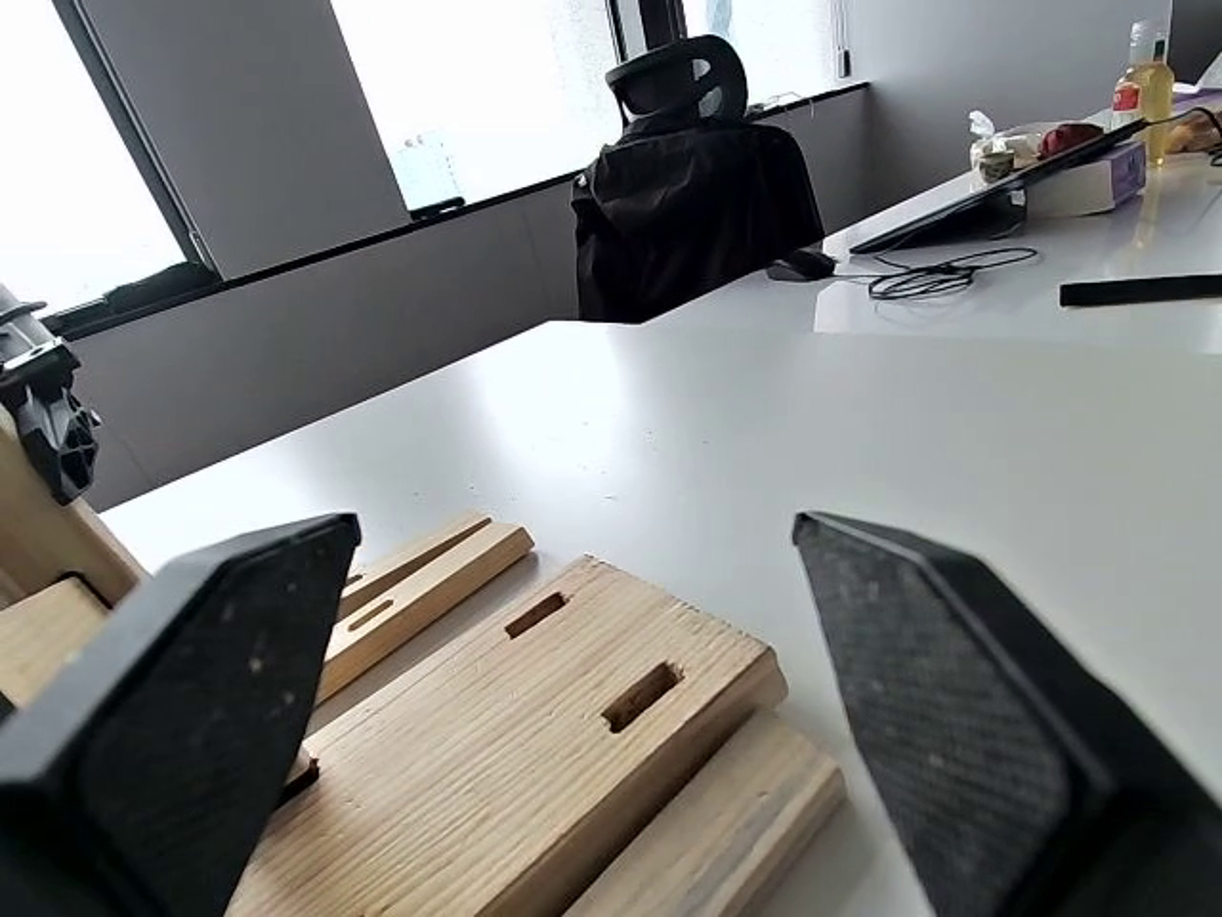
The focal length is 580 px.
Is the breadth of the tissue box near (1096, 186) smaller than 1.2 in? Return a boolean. False
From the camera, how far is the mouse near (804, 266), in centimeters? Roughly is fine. 81 cm
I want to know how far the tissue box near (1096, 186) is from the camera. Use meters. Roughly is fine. 0.70 m
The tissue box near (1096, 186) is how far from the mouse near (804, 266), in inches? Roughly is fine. 14 in
